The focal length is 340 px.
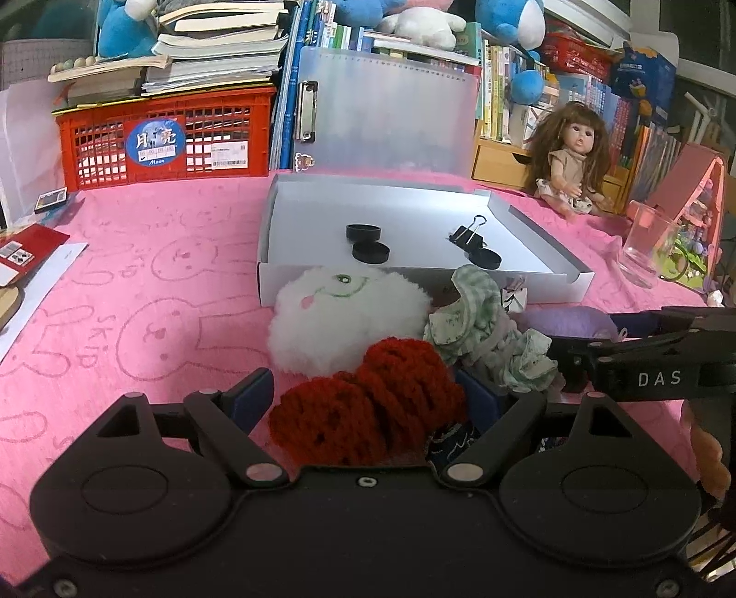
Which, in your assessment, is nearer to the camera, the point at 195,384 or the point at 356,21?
the point at 195,384

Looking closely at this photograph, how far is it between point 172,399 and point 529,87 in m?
0.747

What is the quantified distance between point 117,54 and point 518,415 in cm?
67.2

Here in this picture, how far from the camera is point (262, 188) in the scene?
0.451 meters

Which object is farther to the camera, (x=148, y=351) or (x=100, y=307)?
(x=100, y=307)

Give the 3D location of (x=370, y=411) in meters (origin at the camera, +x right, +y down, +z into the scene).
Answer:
(0.002, 0.047, 0.127)

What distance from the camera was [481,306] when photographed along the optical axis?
6.85 inches

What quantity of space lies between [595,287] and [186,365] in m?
0.410

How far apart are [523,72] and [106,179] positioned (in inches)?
31.93

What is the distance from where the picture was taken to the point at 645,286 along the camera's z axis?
0.361 metres

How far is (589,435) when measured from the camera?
0.206ft

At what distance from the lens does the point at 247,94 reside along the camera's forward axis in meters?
0.427

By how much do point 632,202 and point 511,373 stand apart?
1.689ft

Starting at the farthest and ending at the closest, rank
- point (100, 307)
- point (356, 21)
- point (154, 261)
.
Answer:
1. point (356, 21)
2. point (154, 261)
3. point (100, 307)

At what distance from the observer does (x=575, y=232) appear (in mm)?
498

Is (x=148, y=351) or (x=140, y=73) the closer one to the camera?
(x=148, y=351)

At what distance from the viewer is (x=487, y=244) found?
372 mm

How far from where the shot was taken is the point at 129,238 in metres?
0.293

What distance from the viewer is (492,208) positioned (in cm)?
45.5

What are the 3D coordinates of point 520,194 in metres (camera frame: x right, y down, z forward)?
(0.304, -0.189, 0.615)

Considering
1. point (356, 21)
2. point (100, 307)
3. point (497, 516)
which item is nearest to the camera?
point (497, 516)

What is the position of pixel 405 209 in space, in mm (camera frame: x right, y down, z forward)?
(48, -101, 421)
